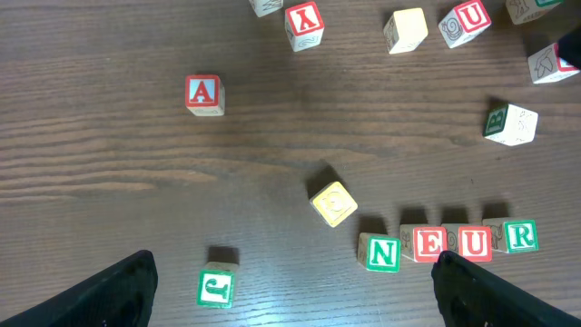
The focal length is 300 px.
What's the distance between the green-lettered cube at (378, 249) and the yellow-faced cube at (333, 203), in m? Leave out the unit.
0.056
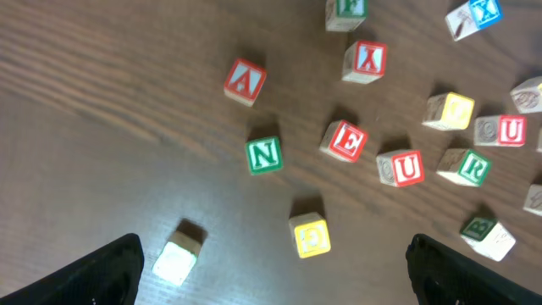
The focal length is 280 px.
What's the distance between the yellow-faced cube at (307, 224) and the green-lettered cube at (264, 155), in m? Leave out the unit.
0.075
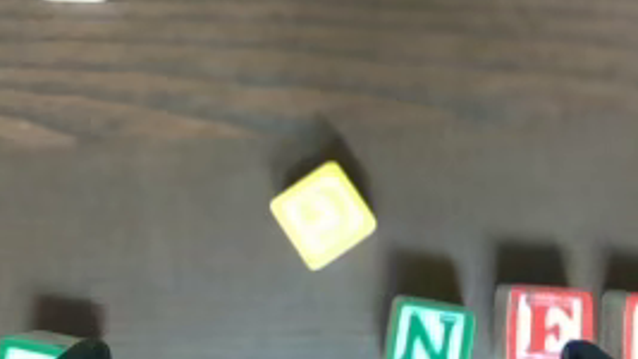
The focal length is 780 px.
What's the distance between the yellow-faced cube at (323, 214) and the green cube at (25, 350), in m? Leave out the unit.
0.121
